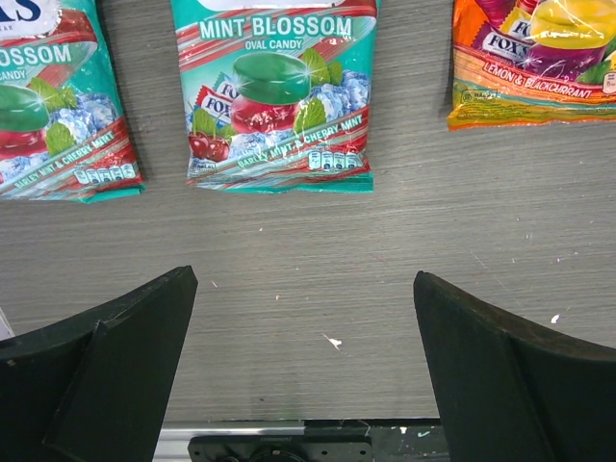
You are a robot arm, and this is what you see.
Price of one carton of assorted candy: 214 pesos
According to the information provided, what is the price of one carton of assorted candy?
The price of one carton of assorted candy is 214 pesos.

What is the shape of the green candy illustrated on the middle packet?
The illustrated green candy is oval.

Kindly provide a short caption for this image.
Packets of candy lie before a dark two-fingered gripper.

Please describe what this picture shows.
The picture shows packets of Fox's candy lying on a grey wood-grain surface, with two dark gripper fingers reaching in from the bottom of the view.

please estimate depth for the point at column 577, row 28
The point at column 577, row 28 sits about 216 millimetres away.

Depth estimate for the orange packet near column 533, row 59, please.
Roughly 224 millimetres from the viewpoint.

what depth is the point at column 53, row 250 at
332 millimetres from the camera.

